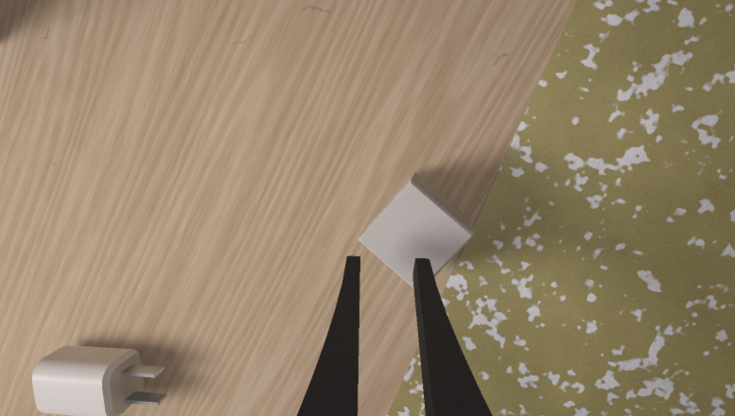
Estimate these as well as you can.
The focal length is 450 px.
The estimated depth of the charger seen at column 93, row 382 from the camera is 180 millimetres.
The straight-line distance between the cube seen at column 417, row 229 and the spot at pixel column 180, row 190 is 103 millimetres.
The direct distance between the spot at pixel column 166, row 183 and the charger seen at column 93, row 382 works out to 85 millimetres.
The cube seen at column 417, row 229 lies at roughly 144 millimetres from the camera.
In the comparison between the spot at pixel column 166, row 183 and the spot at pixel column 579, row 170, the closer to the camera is the spot at pixel column 579, row 170.
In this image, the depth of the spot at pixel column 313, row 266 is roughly 181 millimetres.
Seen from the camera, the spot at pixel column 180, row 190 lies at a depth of 184 millimetres.
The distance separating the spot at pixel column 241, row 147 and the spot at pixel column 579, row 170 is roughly 125 millimetres.
